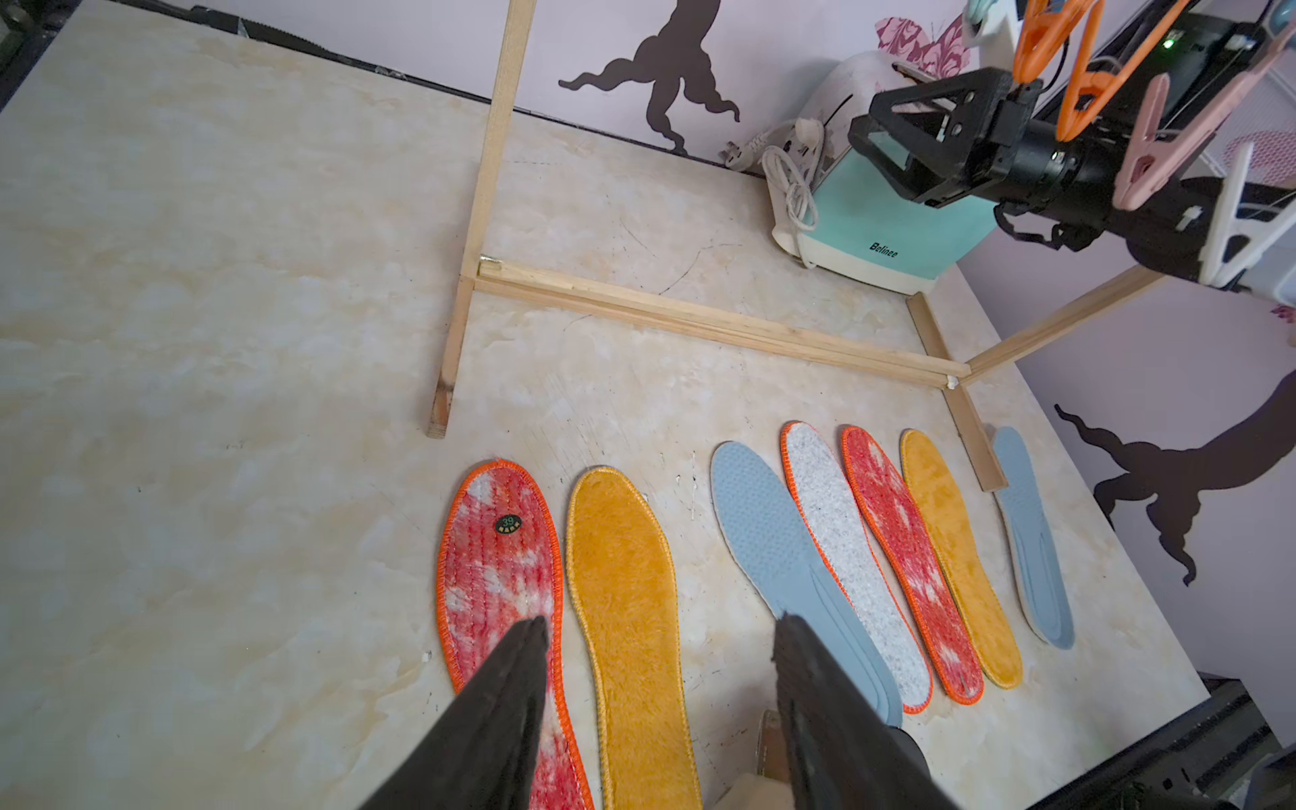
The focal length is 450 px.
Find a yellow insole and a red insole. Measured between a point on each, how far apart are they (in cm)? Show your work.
Yellow insole: pixel (618, 552), depth ≈ 33.5 cm
Red insole: pixel (884, 499), depth ≈ 45.9 cm
Gap in the image plane ≈ 26.0 cm
Depth gap = 45.9 − 33.5 = 12.4 cm
Straight-line distance = √(gap in the image plane² + depth gap²) = √(26.0² + 12.4²) = 28.8 cm
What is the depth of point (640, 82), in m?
0.58
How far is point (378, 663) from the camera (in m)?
0.26
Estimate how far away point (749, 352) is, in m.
0.49
